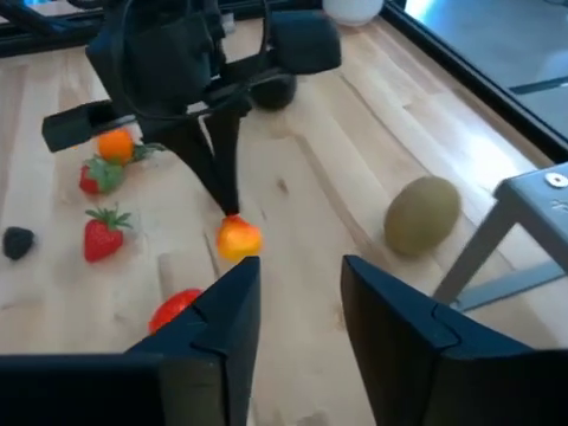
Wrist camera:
- Camera-to-spot at (260, 394) range (centimetres)?
- 25.3 cm.
- Between the spot at (255, 221) and the spot at (134, 44), which is at greater depth?
- The spot at (255, 221).
- What is the distance between the camera and the spot at (484, 39) (centimetres)?
- 235.4 cm.
- Which is farther out, the spot at (111, 257) or the spot at (524, 63)?
- The spot at (524, 63).
- Where along the depth axis is the spot at (544, 121), counting from the camera (centimetres)?
- 42.3 cm.
- How far is it from the spot at (260, 394) over to the spot at (134, 44) (centimetres)?
- 21.9 cm.
- Length of the straight line joining the spot at (255, 221) and the spot at (544, 121) (centimetres)?
- 33.6 cm.
- What's the length of the vector from the spot at (524, 63) to the spot at (484, 39) (centimetres)?
- 31.0 cm.
